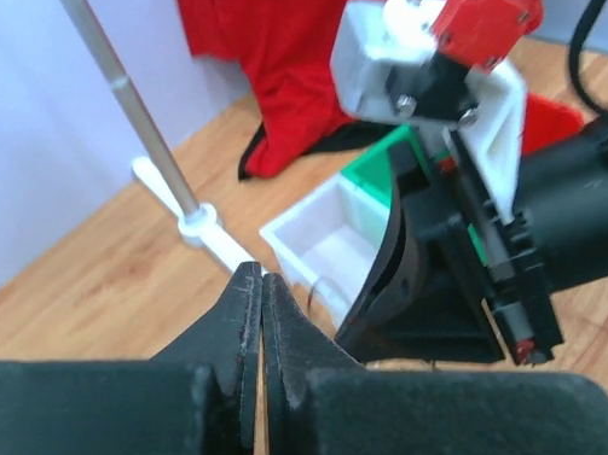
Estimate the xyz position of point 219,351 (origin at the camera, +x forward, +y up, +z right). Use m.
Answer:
(0.085, -0.020, -0.014)

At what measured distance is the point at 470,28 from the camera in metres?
0.143

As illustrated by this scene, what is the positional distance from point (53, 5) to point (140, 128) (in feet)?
0.724

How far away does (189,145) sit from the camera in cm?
84.3

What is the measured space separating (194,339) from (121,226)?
0.709 metres

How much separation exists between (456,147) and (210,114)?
73.5cm

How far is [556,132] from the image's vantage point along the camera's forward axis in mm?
638

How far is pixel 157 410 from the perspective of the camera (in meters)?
0.032

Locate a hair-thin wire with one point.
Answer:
(311,287)

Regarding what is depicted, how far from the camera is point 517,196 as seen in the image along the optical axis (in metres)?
0.196

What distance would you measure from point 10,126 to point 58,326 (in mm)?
268

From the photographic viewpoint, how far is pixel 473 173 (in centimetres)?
18.6

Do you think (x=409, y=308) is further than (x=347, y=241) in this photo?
No

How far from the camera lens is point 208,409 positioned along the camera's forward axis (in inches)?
1.53

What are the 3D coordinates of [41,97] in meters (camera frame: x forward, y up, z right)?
(0.655, 0.172, -0.345)

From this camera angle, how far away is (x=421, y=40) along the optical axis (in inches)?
5.87

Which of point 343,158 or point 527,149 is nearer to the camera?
point 527,149

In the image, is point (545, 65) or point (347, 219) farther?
point (545, 65)
